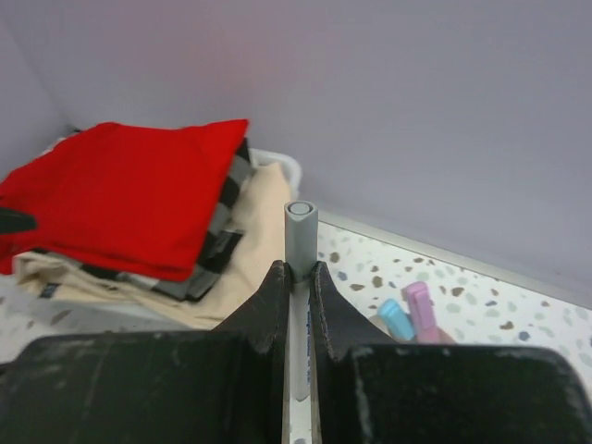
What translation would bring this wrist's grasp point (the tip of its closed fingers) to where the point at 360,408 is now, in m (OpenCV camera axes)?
(0.007, -0.001, -0.116)

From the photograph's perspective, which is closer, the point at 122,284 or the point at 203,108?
the point at 122,284

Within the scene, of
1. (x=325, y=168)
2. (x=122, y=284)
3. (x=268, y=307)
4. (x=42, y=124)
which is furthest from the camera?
(x=42, y=124)

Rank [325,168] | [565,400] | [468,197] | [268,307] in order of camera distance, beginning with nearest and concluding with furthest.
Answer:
[565,400] < [268,307] < [468,197] < [325,168]

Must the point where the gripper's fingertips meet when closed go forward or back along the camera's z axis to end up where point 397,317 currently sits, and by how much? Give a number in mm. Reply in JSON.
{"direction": "forward", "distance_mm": 214}

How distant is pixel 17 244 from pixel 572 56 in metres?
0.585

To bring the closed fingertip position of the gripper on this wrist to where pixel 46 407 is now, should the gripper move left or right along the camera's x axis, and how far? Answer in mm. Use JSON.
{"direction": "left", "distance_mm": 20}

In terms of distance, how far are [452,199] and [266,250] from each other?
268 millimetres

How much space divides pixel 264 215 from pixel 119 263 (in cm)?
16.0

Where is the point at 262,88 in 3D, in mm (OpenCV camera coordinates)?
(-54, -182, 475)

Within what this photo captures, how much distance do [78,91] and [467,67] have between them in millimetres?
631

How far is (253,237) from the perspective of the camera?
0.418 metres

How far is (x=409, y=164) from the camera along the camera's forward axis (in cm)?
47.6

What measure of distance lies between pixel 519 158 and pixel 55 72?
731 mm

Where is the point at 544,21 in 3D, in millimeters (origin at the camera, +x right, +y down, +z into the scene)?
(206, -176, 307)

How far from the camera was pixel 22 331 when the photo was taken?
46.4 centimetres

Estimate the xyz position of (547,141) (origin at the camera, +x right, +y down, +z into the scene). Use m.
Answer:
(0.259, -0.091, 0.382)

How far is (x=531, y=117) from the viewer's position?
369 mm

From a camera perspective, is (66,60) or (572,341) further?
(66,60)

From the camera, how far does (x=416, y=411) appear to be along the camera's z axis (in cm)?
3.0

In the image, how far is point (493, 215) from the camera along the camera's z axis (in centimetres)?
48.5

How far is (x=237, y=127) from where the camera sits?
0.462m

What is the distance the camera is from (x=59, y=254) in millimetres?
359

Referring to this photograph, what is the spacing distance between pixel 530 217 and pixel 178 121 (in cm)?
53.5

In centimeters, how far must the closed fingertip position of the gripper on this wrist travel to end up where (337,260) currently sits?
39.1

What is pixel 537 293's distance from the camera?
0.507 metres

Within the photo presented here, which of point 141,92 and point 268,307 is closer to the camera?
point 268,307
